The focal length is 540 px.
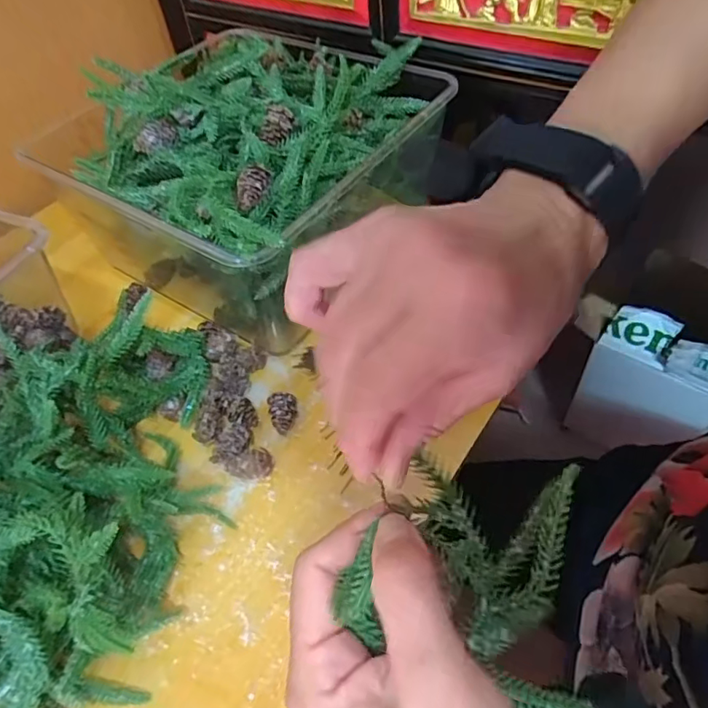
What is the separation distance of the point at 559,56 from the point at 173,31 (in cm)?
48.4

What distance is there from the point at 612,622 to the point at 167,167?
45.8 centimetres

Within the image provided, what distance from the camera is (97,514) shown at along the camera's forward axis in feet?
1.24

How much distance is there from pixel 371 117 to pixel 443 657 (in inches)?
18.17

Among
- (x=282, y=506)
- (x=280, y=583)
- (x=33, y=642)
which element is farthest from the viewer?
(x=282, y=506)

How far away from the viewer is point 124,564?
371 millimetres

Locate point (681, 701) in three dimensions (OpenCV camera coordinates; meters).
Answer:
(0.157, 0.166, 0.257)

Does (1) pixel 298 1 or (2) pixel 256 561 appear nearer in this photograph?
(2) pixel 256 561

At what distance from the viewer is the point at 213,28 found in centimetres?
64.5

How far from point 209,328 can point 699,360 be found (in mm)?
629

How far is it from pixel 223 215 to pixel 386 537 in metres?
0.27

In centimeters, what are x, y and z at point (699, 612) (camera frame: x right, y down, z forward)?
(17.4, 13.0, 27.0)

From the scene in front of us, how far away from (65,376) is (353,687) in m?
0.30

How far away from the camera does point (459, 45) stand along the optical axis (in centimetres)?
49.5

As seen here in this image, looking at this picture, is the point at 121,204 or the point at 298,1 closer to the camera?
the point at 121,204

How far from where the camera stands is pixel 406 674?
162 millimetres

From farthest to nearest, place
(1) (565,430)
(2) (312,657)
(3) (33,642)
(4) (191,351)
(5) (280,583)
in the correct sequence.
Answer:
(1) (565,430)
(4) (191,351)
(5) (280,583)
(3) (33,642)
(2) (312,657)

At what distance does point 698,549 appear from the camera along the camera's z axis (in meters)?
0.29

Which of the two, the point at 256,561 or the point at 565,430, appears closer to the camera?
the point at 256,561

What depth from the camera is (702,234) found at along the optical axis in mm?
1271

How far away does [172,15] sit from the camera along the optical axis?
0.66m

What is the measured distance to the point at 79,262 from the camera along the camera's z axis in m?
0.58

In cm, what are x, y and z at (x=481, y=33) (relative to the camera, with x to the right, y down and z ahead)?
(11.3, -28.6, 48.0)
